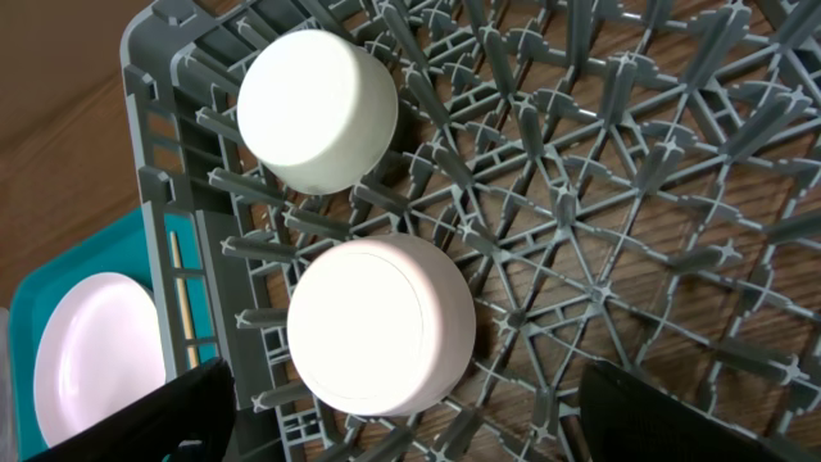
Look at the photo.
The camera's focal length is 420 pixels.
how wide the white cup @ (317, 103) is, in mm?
111

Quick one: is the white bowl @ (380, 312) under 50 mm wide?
nope

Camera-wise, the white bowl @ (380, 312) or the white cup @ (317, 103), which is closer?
white bowl

